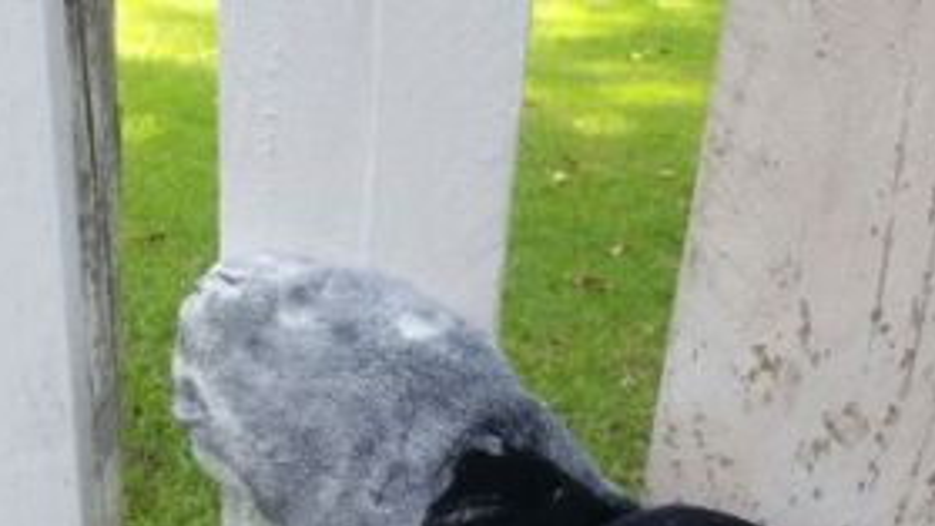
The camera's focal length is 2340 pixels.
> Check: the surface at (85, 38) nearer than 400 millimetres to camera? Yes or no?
No
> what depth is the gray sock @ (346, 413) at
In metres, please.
0.700 metres
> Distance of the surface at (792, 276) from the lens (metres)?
0.699 metres
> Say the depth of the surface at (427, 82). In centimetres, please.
69.3 centimetres
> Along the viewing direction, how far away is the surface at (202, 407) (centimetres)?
73.0 centimetres
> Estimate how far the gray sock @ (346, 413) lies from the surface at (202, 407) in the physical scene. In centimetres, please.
5.4 centimetres
